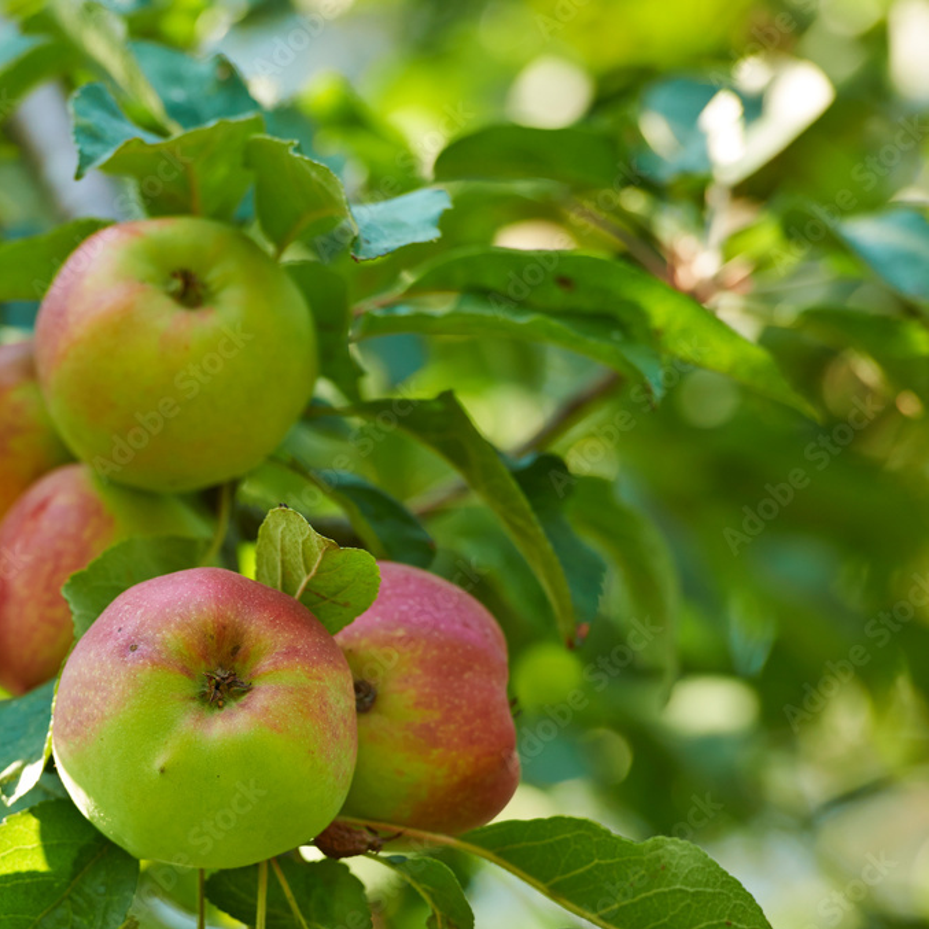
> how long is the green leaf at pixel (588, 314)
11.5 centimetres.
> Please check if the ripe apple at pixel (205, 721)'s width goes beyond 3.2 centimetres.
Yep.
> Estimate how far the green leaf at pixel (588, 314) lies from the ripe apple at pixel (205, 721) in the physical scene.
19.7 centimetres.
